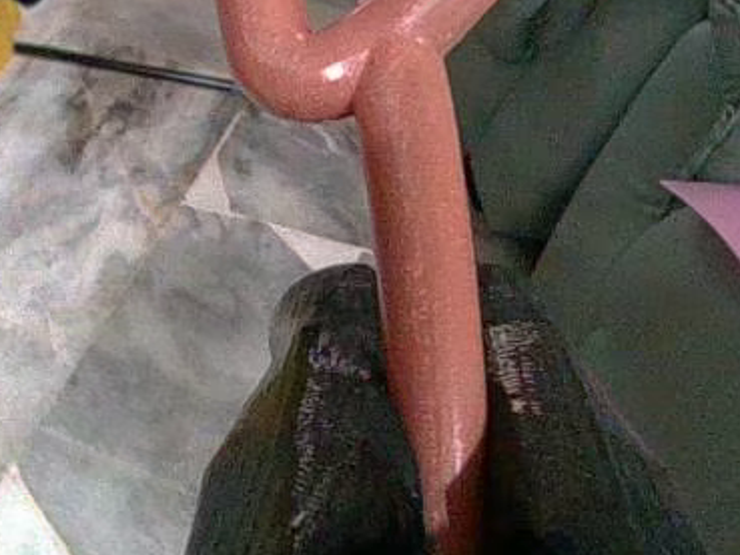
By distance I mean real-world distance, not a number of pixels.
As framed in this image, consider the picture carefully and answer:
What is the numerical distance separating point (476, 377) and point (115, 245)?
1.00 m

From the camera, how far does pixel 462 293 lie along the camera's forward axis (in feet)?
0.23

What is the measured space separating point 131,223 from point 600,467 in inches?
40.65

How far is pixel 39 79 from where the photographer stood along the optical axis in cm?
113.8

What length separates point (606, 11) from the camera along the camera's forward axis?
100.8cm

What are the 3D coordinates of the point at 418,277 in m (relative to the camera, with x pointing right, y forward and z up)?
(0.004, 0.068, 0.000)

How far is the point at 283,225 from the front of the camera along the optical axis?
3.718 ft

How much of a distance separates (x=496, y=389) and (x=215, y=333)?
3.075 ft

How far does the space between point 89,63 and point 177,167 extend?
0.761 feet

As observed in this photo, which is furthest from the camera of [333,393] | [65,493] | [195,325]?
[195,325]

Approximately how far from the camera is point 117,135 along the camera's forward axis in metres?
1.12

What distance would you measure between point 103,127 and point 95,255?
0.770ft

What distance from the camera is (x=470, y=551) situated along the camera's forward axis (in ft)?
0.21

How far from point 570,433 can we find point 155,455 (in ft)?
2.80

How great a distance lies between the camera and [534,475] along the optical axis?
0.06m

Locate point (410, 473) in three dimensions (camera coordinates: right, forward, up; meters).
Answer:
(0.003, 0.064, -0.015)

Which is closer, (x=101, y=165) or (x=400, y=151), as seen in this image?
(x=400, y=151)

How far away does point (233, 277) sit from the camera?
104.3 centimetres

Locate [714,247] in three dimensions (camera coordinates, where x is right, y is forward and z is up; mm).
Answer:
(299, 727, 27)

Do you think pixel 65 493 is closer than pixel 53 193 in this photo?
Yes

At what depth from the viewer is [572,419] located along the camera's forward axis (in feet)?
0.21

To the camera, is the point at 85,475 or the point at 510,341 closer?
the point at 510,341

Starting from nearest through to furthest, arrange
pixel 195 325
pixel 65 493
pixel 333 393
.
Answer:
pixel 333 393
pixel 65 493
pixel 195 325
